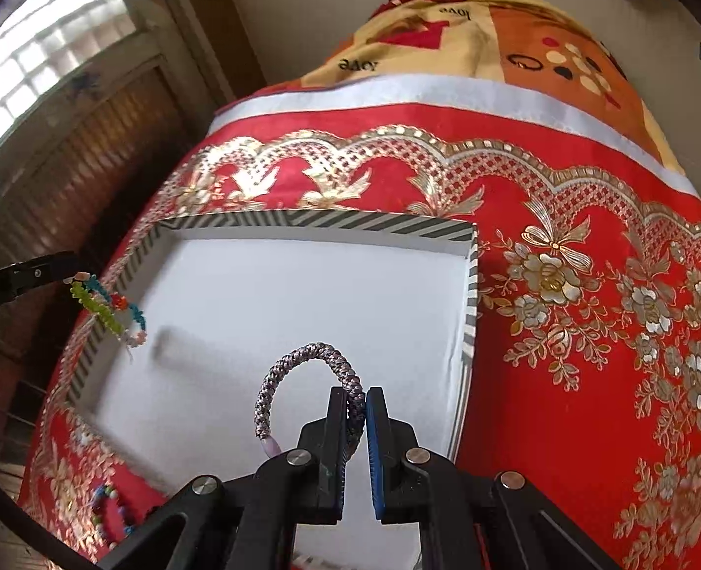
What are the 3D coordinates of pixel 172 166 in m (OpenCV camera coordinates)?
(-0.385, -0.271, 0.550)

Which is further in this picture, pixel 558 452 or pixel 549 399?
pixel 549 399

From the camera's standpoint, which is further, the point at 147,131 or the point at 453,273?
the point at 147,131

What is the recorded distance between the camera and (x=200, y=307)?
25.1 cm

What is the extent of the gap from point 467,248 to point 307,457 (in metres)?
0.19

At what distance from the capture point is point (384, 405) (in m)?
0.10

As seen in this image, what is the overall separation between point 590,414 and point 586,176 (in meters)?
0.22

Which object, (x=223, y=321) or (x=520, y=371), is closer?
(x=520, y=371)

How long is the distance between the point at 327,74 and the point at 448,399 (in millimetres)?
407

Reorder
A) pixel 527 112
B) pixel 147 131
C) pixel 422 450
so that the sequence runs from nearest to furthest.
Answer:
pixel 422 450 → pixel 527 112 → pixel 147 131

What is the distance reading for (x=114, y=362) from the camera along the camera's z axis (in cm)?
23.9

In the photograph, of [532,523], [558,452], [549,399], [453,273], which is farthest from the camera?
[453,273]

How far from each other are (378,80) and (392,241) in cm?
22.8

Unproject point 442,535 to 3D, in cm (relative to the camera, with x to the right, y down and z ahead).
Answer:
(1.9, 5.1, 4.5)

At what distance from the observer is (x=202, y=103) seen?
555mm

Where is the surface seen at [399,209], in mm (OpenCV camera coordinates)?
(44, -70, 271)

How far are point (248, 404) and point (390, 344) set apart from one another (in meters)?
0.11

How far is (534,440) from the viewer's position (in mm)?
142

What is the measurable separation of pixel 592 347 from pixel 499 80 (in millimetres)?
289

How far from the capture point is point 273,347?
0.698ft

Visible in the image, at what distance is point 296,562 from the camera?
10.2cm

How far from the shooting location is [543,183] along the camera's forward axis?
0.769 feet

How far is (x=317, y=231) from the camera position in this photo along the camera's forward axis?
252 mm
